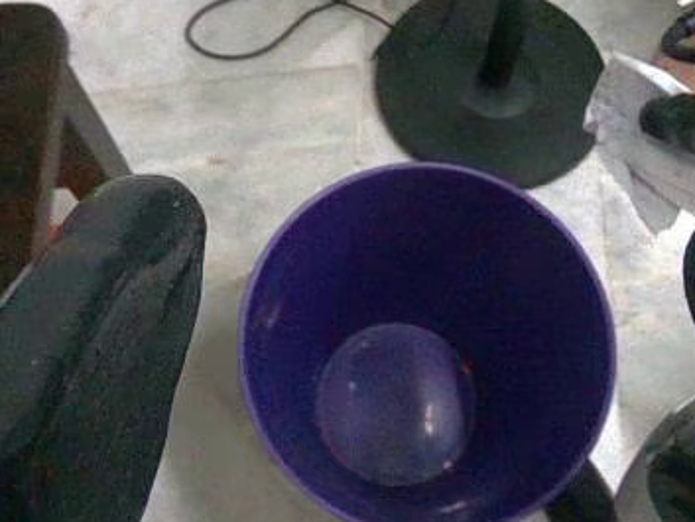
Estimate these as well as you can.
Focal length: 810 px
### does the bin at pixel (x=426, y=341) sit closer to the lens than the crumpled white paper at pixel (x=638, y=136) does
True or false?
false

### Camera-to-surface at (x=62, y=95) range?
~522 mm

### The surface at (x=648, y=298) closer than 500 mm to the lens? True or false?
false

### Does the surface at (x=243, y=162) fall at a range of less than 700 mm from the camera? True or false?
false

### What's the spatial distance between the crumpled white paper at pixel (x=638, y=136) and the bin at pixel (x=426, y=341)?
~528 mm

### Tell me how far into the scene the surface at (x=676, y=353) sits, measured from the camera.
~907 mm

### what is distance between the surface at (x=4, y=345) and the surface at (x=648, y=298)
~939 mm

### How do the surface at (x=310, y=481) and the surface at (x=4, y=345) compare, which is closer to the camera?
the surface at (x=4, y=345)

